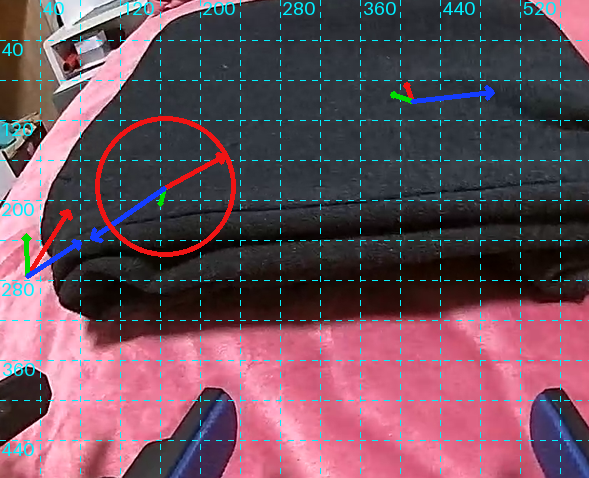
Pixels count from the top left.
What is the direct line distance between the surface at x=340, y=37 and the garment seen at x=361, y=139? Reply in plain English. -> That's roughly 0.11 m.
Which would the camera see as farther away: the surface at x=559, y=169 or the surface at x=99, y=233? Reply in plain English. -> Farther: the surface at x=99, y=233
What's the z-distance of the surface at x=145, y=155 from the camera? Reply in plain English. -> Maybe 0.21 m.
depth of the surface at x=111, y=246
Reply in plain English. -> The surface at x=111, y=246 sits about 0.18 m away.
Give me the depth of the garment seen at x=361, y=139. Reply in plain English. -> The depth is 0.19 m.
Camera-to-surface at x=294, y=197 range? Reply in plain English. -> It's roughly 0.17 m from the lens.
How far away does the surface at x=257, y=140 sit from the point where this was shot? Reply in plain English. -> Approximately 0.20 m.
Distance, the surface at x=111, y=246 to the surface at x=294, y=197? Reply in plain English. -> Around 0.07 m, point to point.
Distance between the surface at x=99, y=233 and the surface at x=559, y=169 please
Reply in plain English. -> Approximately 0.17 m.
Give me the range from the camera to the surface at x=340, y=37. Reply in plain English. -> Approximately 0.26 m.
